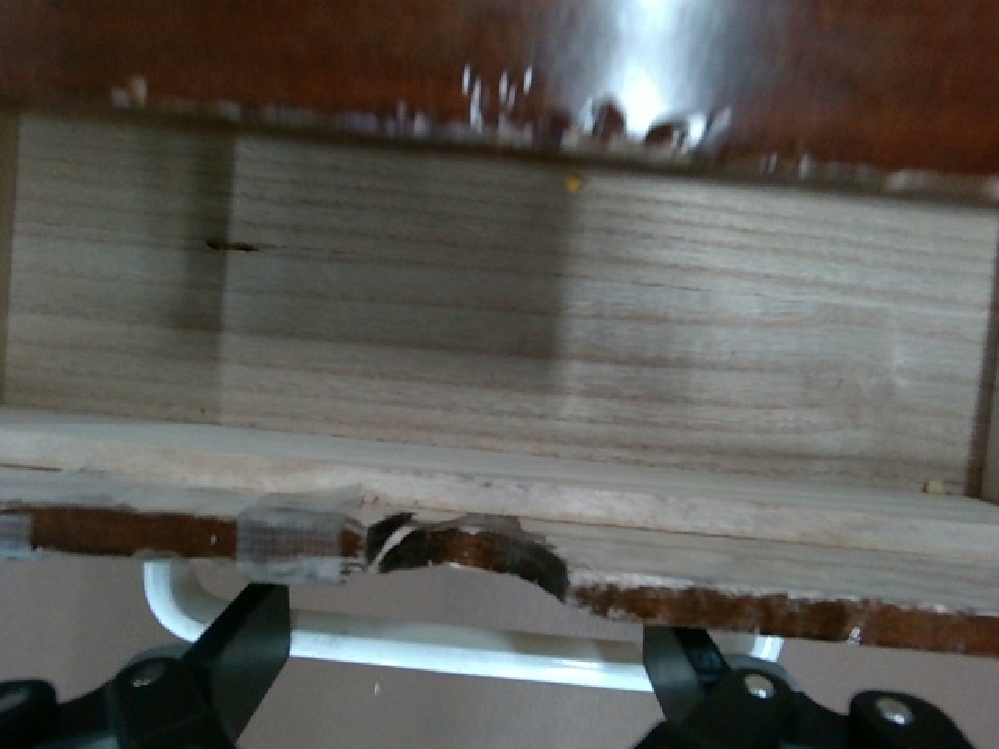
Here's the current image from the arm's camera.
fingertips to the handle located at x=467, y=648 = 1.0 cm
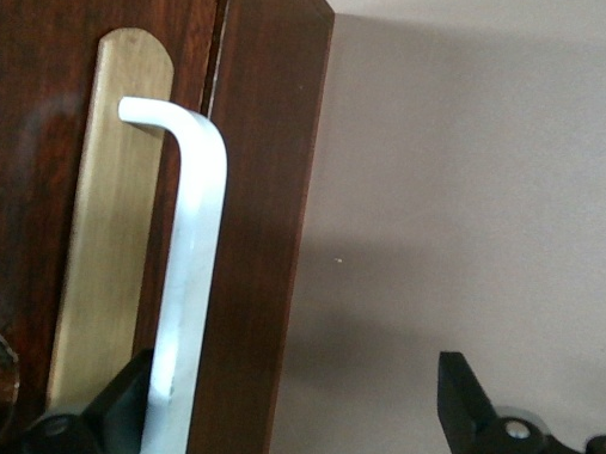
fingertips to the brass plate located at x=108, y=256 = 7.7 cm
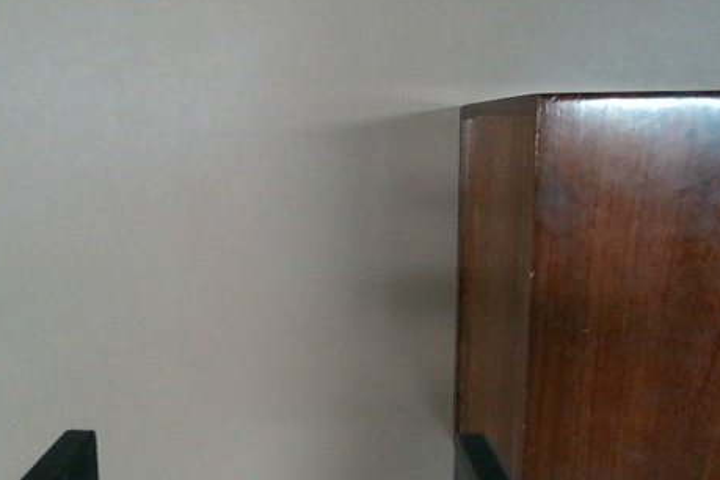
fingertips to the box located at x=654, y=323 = 32.8 cm
